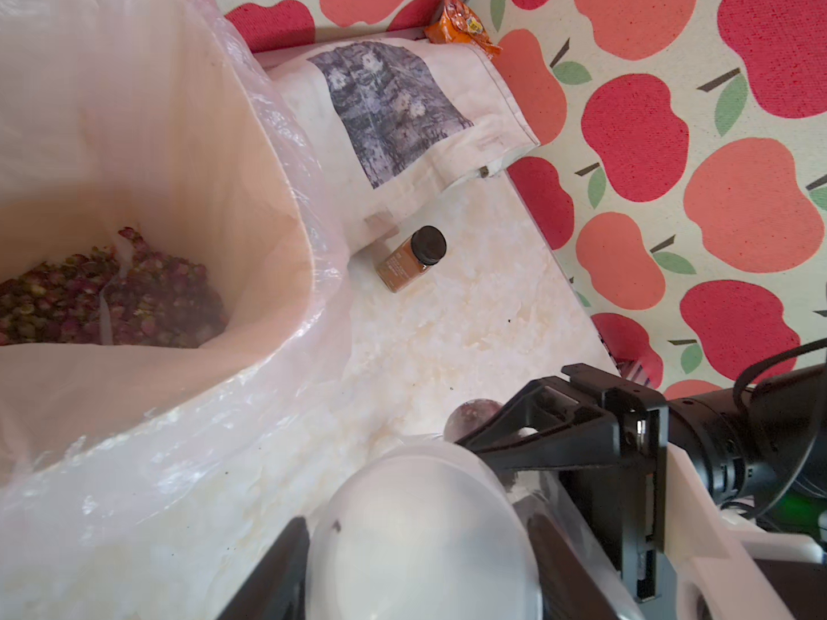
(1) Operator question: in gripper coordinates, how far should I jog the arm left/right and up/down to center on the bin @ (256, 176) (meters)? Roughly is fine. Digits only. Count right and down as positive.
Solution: [-0.09, -0.06]
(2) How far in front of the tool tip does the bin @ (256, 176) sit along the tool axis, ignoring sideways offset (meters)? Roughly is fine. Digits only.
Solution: 0.16
